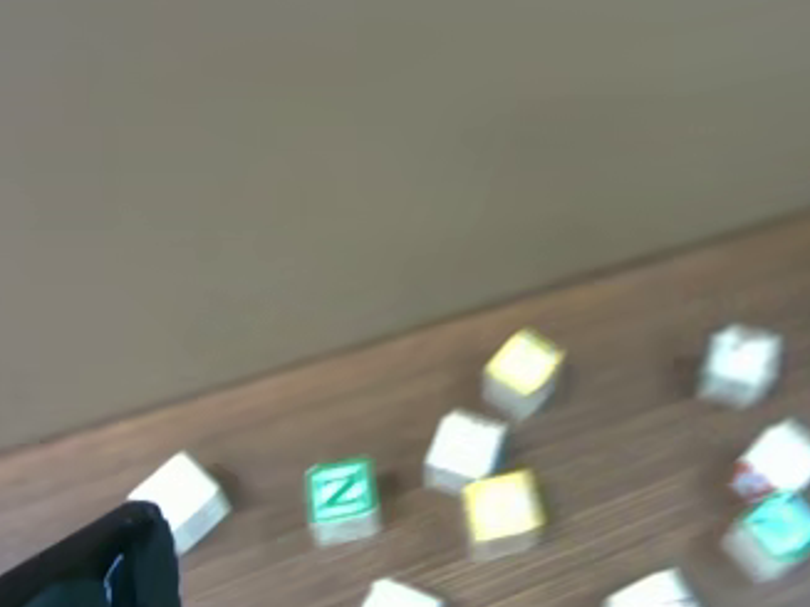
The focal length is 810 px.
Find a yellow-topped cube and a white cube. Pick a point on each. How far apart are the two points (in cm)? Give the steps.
Yellow-topped cube: pixel (501, 499), depth ≈ 39.6 cm
White cube: pixel (182, 489), depth ≈ 38.8 cm
Difference across the image ≈ 15.5 cm
Depth difference = 39.6 - 38.8 = 0.8 cm
Total distance = sqrt(difference across the image^2 + depth difference^2) = sqrt(15.5^2 + 0.8^2) = 15.5 cm
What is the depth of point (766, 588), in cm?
40.4
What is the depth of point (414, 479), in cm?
43.2
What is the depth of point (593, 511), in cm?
42.6
